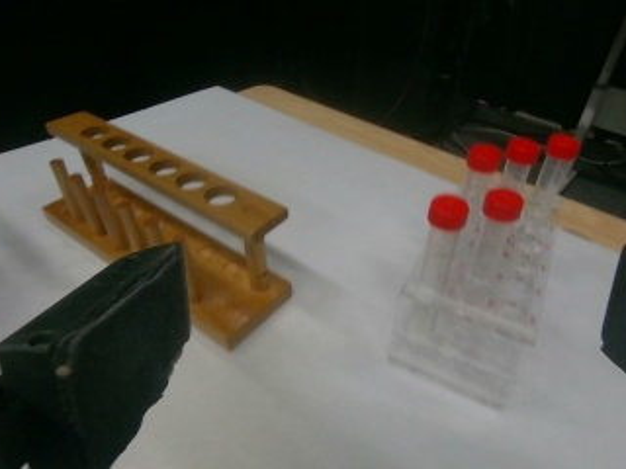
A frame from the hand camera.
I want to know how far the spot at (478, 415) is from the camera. The distance from the camera to the spot at (478, 415) is 0.261 meters.
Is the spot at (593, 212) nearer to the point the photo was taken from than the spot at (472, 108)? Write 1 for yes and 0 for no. 1
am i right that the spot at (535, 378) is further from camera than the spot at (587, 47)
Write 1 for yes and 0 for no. 0
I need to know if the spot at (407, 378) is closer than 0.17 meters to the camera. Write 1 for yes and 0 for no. 0
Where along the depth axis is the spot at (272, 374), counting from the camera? Measured from the camera, the spot at (272, 374) is 0.288 meters away.
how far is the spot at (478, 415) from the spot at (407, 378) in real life In the real scene, the spot at (407, 378) and the spot at (478, 415) are separated by 0.050 meters, point to point.
